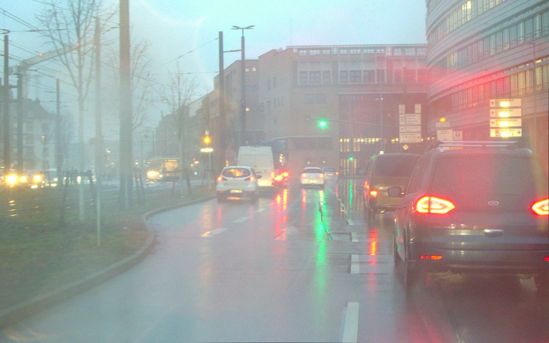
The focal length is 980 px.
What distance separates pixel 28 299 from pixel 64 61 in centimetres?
1242

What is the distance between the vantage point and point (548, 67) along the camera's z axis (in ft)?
181

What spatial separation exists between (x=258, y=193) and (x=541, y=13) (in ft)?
74.7

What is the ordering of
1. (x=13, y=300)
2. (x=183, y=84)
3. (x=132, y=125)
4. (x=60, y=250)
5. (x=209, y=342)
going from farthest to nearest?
(x=183, y=84)
(x=132, y=125)
(x=60, y=250)
(x=13, y=300)
(x=209, y=342)

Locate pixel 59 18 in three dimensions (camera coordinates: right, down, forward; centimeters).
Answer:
(-457, -318, 2096)

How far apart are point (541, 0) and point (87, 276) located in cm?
4749

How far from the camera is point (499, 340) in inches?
417

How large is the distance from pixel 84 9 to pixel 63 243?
5928 millimetres

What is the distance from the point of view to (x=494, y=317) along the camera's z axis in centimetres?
1057

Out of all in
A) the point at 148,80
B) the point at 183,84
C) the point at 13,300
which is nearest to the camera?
the point at 13,300

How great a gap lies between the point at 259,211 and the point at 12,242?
928 inches

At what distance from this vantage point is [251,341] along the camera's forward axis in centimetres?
836

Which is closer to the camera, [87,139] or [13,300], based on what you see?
[13,300]

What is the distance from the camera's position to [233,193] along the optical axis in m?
41.9

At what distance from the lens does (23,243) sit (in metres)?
18.1

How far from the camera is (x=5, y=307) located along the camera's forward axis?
921 cm

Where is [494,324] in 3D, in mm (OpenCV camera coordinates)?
(2384, 1669, 10536)

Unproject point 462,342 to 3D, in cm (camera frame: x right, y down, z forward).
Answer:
(205, 188, 1062)

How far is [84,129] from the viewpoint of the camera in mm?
21409

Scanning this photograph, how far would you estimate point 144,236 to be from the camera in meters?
18.3

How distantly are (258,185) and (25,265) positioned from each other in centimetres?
2806

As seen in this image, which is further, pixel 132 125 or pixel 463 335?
pixel 132 125

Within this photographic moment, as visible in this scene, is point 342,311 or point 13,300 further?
point 342,311
